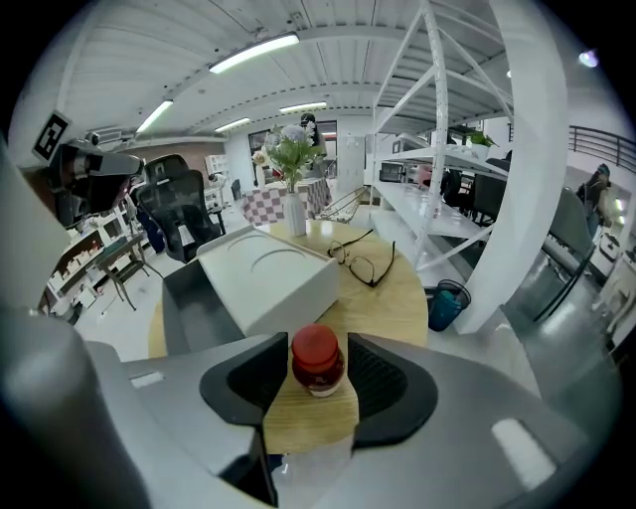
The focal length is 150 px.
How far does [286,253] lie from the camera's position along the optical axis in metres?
0.235

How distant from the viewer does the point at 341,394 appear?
12.6cm

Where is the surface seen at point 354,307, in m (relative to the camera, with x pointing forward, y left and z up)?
(0.224, -0.057, -0.079)

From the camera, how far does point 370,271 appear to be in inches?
11.47

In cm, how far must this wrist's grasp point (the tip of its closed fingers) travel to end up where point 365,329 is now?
12.1

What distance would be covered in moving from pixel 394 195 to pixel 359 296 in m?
1.568

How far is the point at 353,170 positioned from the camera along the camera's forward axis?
14.777ft

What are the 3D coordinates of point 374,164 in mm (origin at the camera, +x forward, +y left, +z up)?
(2062, -891, 1467)

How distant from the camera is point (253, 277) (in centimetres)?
19.3

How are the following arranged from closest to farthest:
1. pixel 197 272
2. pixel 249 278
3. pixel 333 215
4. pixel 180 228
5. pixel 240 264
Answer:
pixel 249 278 < pixel 240 264 < pixel 197 272 < pixel 180 228 < pixel 333 215

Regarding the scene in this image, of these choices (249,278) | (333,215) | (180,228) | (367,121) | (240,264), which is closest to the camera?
(249,278)

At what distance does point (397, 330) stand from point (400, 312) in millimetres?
33

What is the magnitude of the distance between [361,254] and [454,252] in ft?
2.601

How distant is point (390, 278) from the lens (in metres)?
0.270

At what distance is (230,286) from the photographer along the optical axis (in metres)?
0.182

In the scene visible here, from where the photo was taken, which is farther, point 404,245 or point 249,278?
point 404,245

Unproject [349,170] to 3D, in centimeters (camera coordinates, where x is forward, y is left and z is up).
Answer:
(452.8, -105.3, 289.8)

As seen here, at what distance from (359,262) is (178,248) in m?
1.350

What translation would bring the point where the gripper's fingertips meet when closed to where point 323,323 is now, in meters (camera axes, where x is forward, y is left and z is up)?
(0.099, -0.015, -0.043)

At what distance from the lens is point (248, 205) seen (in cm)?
132.9

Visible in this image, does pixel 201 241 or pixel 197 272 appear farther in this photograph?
pixel 201 241

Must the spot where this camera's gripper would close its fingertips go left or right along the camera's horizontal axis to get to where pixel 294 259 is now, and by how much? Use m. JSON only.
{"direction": "left", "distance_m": 0.027}

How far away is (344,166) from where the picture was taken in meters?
4.491

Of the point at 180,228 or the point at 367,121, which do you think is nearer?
the point at 180,228

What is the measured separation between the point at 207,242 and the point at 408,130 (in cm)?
259.8

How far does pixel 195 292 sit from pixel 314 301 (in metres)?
0.251

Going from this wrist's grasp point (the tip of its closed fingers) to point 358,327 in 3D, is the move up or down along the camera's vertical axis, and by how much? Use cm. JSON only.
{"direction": "down", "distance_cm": 4.5}
